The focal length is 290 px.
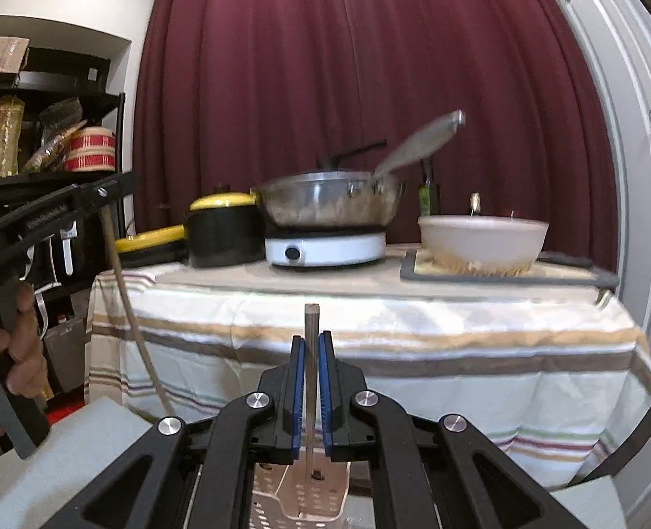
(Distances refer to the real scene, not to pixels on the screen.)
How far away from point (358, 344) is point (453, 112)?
2.457 ft

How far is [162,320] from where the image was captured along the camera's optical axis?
0.479 m

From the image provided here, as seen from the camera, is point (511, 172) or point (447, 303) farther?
point (511, 172)

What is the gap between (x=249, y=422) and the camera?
6.6 cm

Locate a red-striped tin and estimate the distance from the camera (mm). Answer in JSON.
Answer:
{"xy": [91, 155], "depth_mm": 724}

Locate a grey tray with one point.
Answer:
[580,276]

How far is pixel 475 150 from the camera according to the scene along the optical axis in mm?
718

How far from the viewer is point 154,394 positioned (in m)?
0.542

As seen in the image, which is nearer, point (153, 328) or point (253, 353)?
point (253, 353)

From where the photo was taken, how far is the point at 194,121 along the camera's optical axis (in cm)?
97.0

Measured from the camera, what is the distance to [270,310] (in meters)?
0.434

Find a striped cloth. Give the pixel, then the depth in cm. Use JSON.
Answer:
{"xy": [401, 332], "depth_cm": 34.5}

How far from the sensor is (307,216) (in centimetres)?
47.8

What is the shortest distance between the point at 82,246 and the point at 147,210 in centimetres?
34.8

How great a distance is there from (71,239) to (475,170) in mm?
1324

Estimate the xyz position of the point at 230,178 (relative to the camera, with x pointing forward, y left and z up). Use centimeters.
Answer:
(96.8, 34.5, 31.8)

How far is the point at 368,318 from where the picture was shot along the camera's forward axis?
1.244 ft

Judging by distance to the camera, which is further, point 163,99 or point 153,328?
point 163,99

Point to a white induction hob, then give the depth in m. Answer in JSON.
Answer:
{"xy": [325, 247], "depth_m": 0.488}

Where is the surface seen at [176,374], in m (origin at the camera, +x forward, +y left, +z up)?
(0.496, 0.305, -0.225)

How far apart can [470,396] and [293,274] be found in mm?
362
